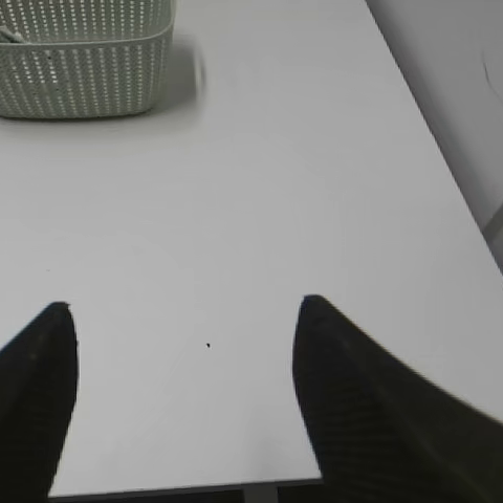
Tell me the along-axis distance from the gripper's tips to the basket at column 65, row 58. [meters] 0.359
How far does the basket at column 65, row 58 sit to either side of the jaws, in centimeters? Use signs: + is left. 9.6
